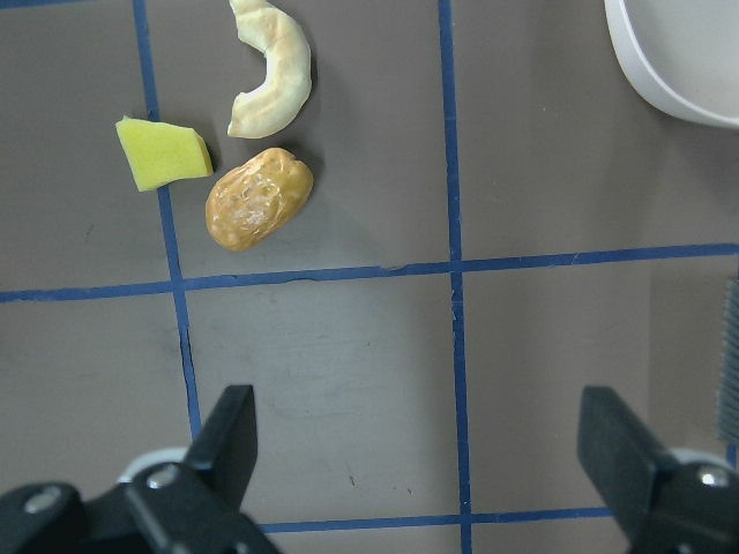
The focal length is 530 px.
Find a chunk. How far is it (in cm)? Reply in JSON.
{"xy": [258, 199], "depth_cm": 39.8}
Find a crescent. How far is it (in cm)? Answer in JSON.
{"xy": [271, 72], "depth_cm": 40.3}
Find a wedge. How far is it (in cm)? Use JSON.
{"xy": [165, 152], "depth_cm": 41.4}
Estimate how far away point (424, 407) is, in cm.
46.5
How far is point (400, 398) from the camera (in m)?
0.465
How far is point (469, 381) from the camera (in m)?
0.462
